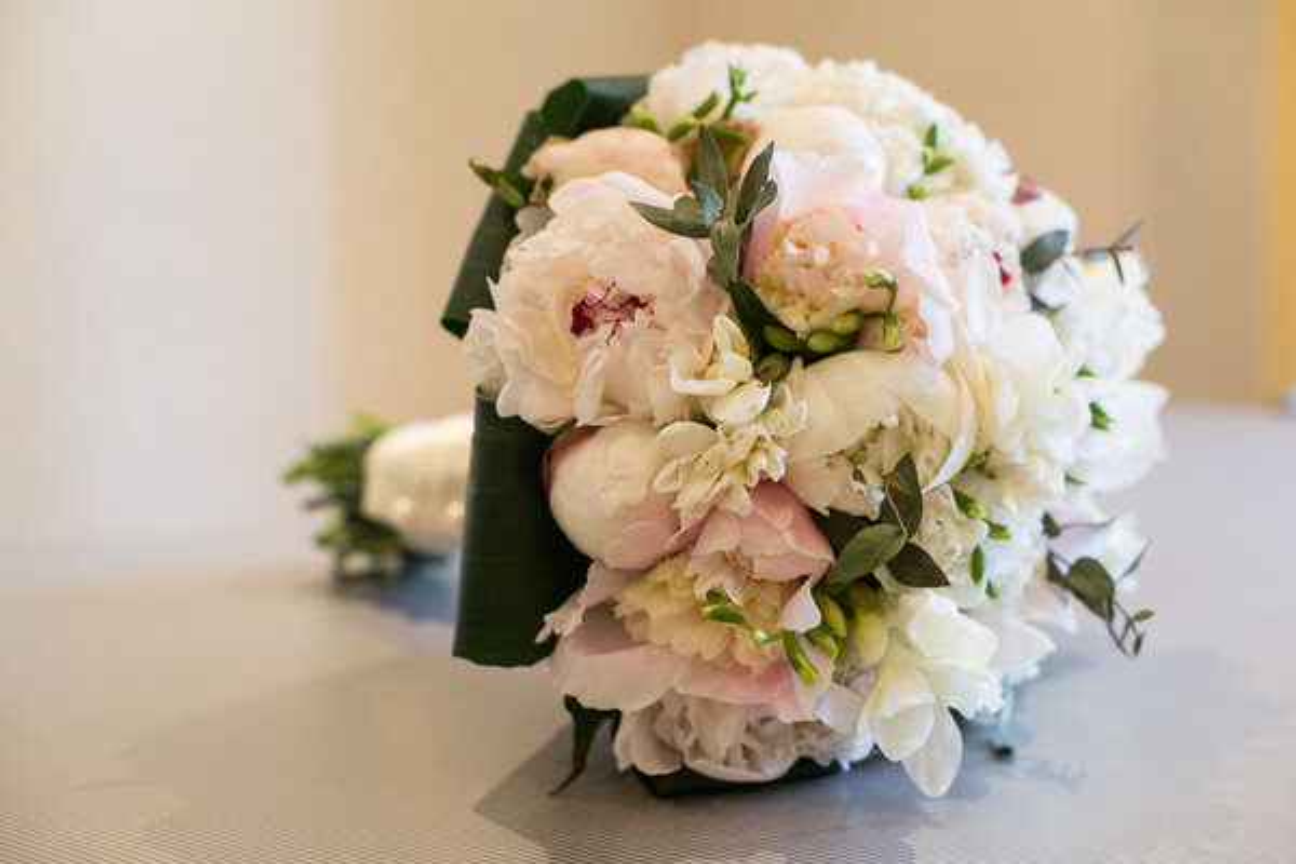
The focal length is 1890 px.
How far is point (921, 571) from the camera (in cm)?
60.0
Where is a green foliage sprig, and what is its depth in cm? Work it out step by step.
Position in the image: (724, 225)
Opposite edges: (698, 128), (757, 355)
Size in pixels = sqrt((757 - 698)**2 + (355 - 128)**2) = 235 px
Real size ~ 7.5 cm
Distance = focal length * real size / size in pixels = 1890 * 7.5 / 235 = 60.3 cm
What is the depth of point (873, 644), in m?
0.609
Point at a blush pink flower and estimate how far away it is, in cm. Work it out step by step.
Position in the image: (847, 253)
Opposite edges: (772, 173), (953, 342)
Size in pixels = sqrt((953 - 772)**2 + (342 - 173)**2) = 248 px
Real size ~ 7.9 cm
Distance = focal length * real size / size in pixels = 1890 * 7.9 / 248 = 60.2 cm
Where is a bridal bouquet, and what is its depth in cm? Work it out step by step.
Position in the image: (789, 420)
Opposite edges: (685, 57), (925, 789)
Size in pixels = sqrt((925 - 685)**2 + (789 - 57)**2) = 770 px
Real size ~ 25.6 cm
Distance = focal length * real size / size in pixels = 1890 * 25.6 / 770 = 62.8 cm
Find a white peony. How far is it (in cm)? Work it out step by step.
Position in the image: (595, 314)
Opposite edges: (510, 415), (668, 199)
Size in pixels = sqrt((668 - 510)**2 + (415 - 199)**2) = 268 px
Real size ~ 8.9 cm
Distance = focal length * real size / size in pixels = 1890 * 8.9 / 268 = 62.8 cm
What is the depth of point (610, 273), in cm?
61.7
